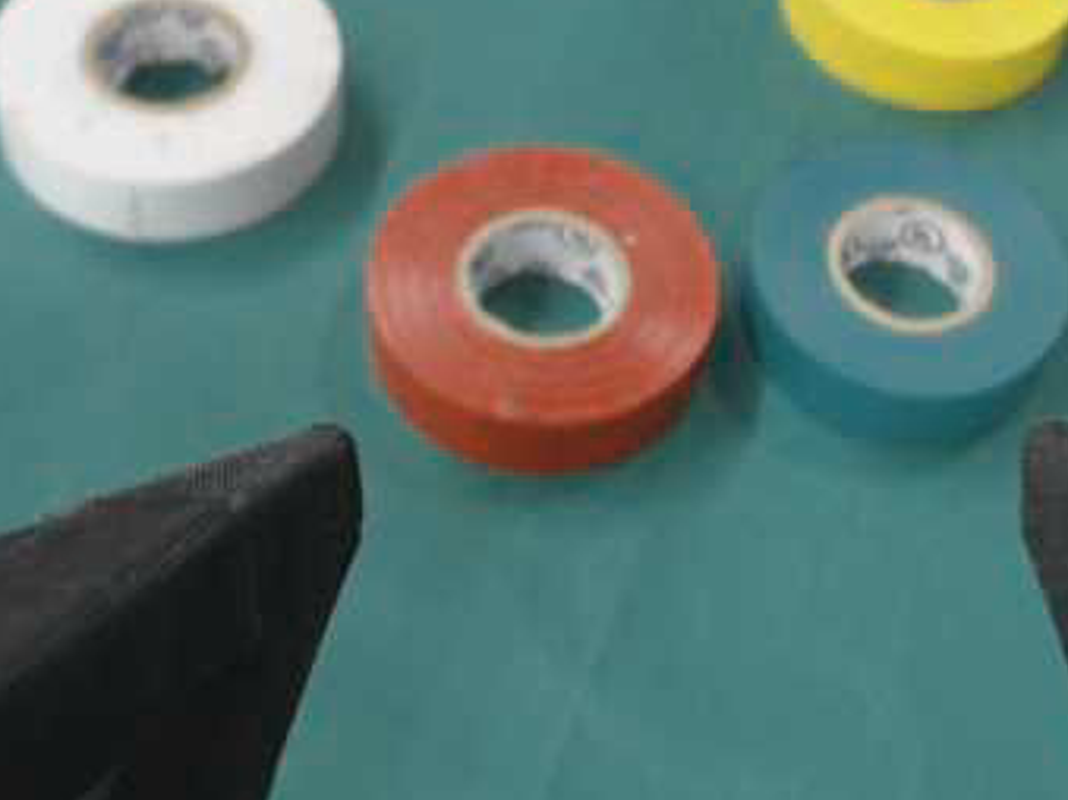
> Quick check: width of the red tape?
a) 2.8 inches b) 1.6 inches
a
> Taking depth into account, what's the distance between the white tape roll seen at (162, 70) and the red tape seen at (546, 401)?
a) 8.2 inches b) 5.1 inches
b
